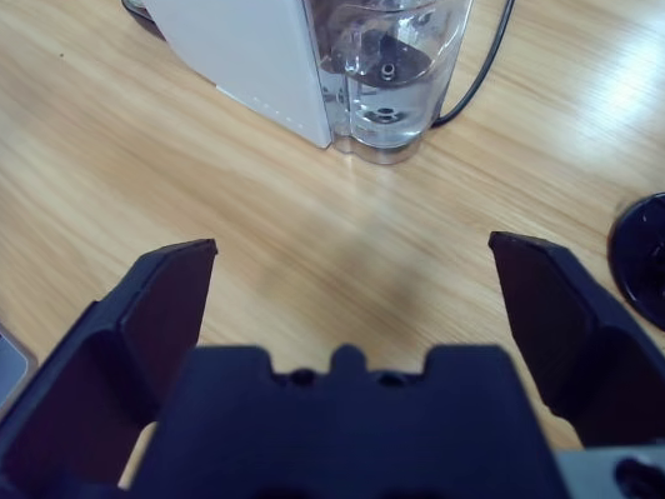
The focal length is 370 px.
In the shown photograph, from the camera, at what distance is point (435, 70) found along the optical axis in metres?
0.23

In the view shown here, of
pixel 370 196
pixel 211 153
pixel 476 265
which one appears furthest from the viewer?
pixel 211 153

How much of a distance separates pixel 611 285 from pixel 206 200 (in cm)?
32.1

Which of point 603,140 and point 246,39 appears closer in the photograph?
point 246,39

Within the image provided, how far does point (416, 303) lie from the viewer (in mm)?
274

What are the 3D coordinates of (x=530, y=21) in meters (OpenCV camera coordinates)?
(0.182, -0.210, 0.338)

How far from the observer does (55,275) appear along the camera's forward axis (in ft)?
1.02

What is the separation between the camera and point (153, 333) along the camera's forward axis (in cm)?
8.5

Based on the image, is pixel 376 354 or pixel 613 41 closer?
pixel 376 354

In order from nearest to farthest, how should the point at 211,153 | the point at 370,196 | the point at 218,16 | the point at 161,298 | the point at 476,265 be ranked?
the point at 161,298
the point at 218,16
the point at 476,265
the point at 370,196
the point at 211,153

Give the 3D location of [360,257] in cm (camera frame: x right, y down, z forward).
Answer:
(2.2, 0.6, 28.9)

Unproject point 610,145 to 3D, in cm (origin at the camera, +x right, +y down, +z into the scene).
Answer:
(22.7, -8.5, 29.5)

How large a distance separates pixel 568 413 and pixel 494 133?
0.905ft

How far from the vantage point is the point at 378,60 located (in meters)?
0.21

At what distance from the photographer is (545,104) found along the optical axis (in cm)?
31.1

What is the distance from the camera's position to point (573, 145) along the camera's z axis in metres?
0.30

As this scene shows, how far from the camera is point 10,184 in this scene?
34.2 cm

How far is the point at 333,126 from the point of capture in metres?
0.29

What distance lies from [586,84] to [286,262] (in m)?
0.30

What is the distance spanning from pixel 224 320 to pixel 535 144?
287mm

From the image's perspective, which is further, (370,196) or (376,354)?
(370,196)

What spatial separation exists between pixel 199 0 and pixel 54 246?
0.752 ft

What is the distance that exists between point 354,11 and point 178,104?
22.9 cm
